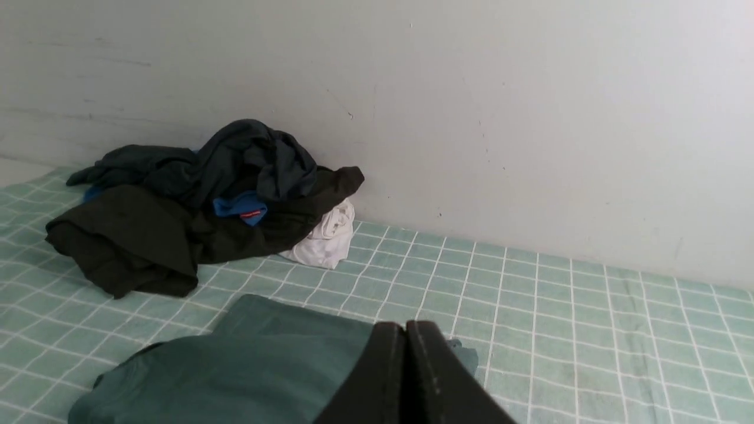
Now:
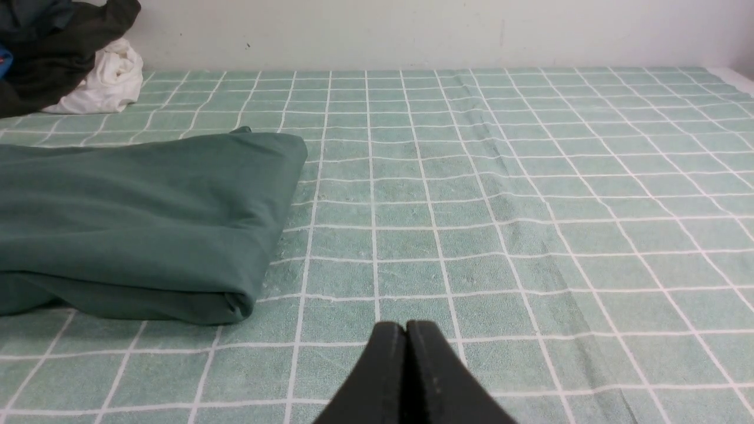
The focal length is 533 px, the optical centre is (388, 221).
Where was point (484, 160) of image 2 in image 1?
[637, 406]
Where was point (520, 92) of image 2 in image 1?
[686, 317]
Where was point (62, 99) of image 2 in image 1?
[294, 247]
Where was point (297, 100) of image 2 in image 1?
[473, 282]
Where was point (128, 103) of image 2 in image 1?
[340, 260]
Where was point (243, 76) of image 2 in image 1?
[431, 241]
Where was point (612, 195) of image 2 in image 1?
out of view
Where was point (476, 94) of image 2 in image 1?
[641, 310]
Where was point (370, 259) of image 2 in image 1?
out of view
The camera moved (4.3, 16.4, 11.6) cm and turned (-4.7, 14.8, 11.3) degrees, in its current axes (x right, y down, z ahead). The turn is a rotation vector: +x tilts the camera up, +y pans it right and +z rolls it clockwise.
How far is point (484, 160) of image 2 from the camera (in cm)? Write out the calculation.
Match in image 1: (637, 406)
Lens distortion: small
With the camera's turn undone = (637, 406) rotated by (4.7, -14.8, -11.3) degrees = (505, 311)
Parallax in y = 311 − 160 = 151 px
Pixels from centre = 311 − 221 = 90 px
Depth = (focal length × move down − pixels from centre × move ahead) ÷ parallax = (533 × 16.4 − 90 × 11.6) ÷ 151 = (8741.2 − 1044) ÷ 151 = 7697.2 ÷ 151 = 51.0 cm
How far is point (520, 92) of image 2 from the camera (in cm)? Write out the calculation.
Match in image 1: (686, 317)
Lens distortion: small
With the camera's turn undone = (686, 317) rotated by (4.7, -14.8, -11.3) degrees = (531, 224)
Parallax in y = 224 − 92 = 132 px
Pixels from centre = 224 − 221 = 3 px
Depth = (focal length × move down − pixels from centre × move ahead) ÷ parallax = (533 × 16.4 − 3 × 11.6) ÷ 132 = (8741.2 − 34.8) ÷ 132 = 8706.4 ÷ 132 = 66.0 cm
